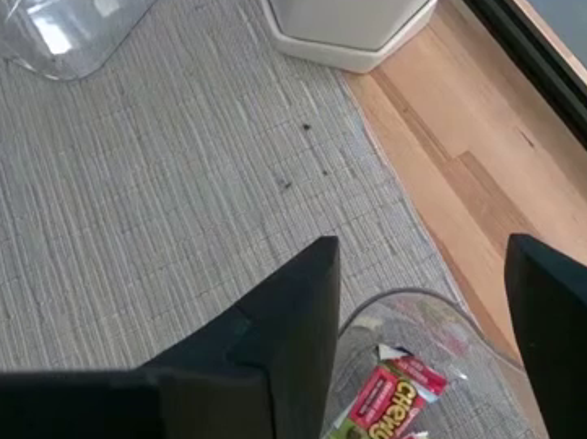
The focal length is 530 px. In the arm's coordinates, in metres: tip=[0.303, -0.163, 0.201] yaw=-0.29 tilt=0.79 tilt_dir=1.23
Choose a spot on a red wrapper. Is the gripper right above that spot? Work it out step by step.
Red wrapper: at (389, 400)
Spot straight below the gripper: (375, 351)
Gap right in the image ≈ 0.006 m
Gap up in the image ≈ -0.025 m
Image right, in the arm's axes = (cos(yaw), sin(yaw)) = (cos(-0.29), sin(-0.29)) = (0.958, -0.286)
Image up, in the arm's axes = (-sin(yaw), cos(yaw)) = (0.286, 0.958)
Move = gap right · image right + gap up · image up = 0.006 · (0.958, -0.286) + (-0.025) · (0.286, 0.958) = (-0.001, -0.026) m
Target = tip + move = (0.303, -0.163) + (-0.001, -0.026) = (0.302, -0.189) m
Distance to move = √((-0.001)² + (-0.026)²) = 0.026 m
Lined up (within 0.02 m)? 0.026 ≥ 0.02, so no
